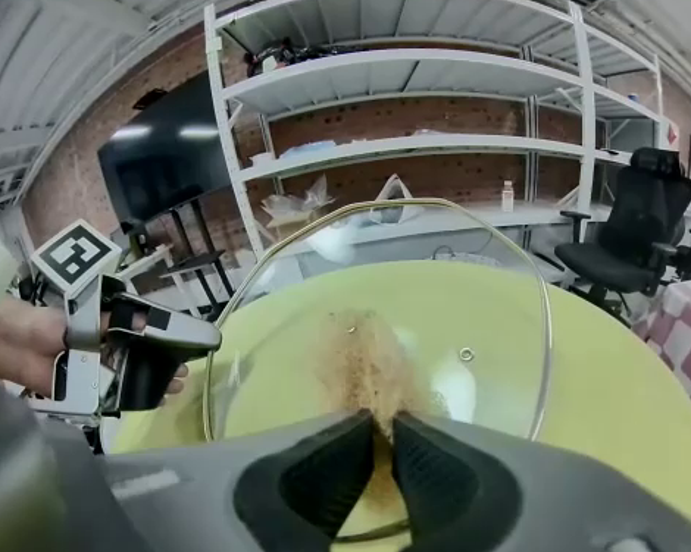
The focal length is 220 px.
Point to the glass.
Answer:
(485, 306)

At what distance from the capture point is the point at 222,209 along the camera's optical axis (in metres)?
1.768

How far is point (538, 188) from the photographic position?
4.818ft

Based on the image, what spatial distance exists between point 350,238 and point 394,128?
100.7 cm

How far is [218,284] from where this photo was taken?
6.497 ft

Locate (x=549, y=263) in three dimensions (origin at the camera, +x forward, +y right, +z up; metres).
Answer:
(1.306, 1.572, 0.135)

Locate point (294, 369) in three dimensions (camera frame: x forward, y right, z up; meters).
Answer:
(0.223, -0.056, -0.098)

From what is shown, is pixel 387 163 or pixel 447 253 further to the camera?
pixel 387 163

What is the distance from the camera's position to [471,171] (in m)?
1.534

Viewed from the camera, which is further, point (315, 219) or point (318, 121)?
point (318, 121)

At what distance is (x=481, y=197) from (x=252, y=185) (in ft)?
6.071

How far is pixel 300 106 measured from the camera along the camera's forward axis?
1371mm

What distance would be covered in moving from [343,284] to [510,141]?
1199 millimetres

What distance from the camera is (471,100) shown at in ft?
4.274

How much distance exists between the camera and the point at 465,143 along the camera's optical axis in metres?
0.906

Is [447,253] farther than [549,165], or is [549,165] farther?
[549,165]

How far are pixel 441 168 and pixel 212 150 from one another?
1576 mm

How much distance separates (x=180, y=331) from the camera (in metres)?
0.187
